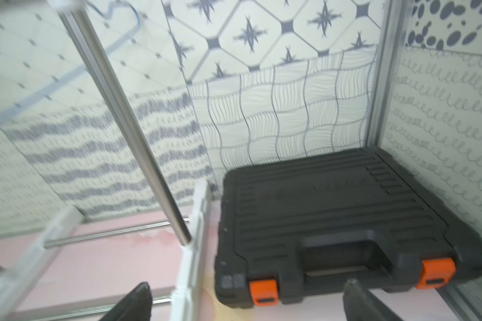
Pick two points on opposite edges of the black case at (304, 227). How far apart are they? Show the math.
Real span ≈ 35.3 cm
Opposite edges: (219, 237), (451, 212)
Apparent span = √((451 − 219)² + (237 − 212)²) = 233 px
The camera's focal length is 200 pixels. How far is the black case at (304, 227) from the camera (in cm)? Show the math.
Distance = focal length × real span ÷ apparent span = 200 × 35.3 ÷ 233 = 30.3 cm
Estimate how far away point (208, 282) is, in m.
0.358
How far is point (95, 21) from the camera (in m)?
0.344
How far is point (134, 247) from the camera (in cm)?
45.3
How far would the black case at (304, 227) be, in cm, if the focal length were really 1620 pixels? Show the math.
Distance = focal length × real span ÷ apparent span = 1620 × 35.3 ÷ 233 = 245.4 cm
